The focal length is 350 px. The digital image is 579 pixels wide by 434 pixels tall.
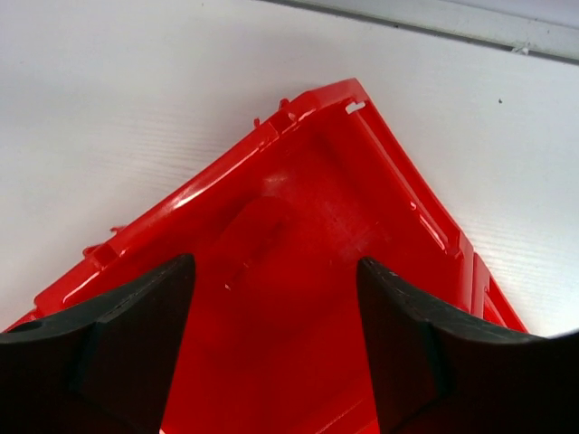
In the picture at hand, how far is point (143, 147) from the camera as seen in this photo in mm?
212

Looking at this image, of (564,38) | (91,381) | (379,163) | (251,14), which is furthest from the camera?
(564,38)

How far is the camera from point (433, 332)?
0.238ft

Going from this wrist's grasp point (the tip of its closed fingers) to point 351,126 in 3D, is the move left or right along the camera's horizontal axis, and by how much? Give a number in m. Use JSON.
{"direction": "right", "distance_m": 0.039}

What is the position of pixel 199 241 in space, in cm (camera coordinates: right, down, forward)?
(-4.9, 1.1, 20.1)

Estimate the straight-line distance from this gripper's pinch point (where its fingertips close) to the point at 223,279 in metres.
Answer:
0.077

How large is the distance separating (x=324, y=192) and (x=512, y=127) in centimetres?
13.4

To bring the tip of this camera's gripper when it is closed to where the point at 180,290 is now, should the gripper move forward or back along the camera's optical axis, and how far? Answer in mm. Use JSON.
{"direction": "back", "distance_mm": 18}

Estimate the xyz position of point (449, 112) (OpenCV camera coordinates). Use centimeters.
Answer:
(10.6, -7.1, 22.7)

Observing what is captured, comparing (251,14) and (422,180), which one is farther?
(251,14)

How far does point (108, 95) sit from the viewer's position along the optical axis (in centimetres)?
21.0

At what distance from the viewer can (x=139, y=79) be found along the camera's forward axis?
0.692 ft

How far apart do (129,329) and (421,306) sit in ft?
0.245

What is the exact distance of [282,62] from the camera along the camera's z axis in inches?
8.53

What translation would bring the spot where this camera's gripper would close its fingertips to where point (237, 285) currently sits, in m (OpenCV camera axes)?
(-0.024, 0.022, 0.068)

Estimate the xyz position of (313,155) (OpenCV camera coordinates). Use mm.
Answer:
(17, -40, 214)

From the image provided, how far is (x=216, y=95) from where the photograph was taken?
215 millimetres

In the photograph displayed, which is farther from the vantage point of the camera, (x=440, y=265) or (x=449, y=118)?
(x=449, y=118)

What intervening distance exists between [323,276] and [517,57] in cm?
19.1

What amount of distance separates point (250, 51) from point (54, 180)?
0.141 metres

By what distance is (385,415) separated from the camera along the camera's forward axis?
104 mm

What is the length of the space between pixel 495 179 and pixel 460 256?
86 mm

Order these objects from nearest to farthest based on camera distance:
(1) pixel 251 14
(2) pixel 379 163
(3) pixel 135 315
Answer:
(3) pixel 135 315, (2) pixel 379 163, (1) pixel 251 14

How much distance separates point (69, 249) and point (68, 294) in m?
0.088

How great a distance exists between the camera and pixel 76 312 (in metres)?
0.086

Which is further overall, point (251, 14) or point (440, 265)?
point (251, 14)

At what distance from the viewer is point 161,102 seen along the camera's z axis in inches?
8.36
